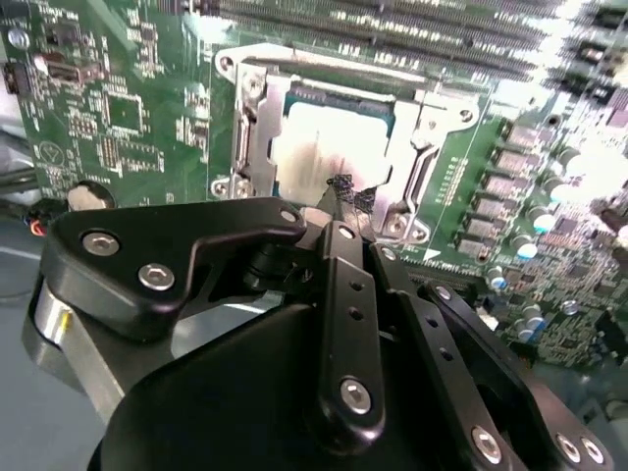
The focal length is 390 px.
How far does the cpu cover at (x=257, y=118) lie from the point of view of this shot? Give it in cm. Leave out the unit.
15.4
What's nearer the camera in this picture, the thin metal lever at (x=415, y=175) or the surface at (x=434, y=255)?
thin metal lever at (x=415, y=175)
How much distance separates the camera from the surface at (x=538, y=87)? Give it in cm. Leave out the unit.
13.8
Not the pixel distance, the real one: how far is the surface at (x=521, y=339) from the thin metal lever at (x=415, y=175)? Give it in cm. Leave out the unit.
10.5
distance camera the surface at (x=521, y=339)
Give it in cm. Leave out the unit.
19.3
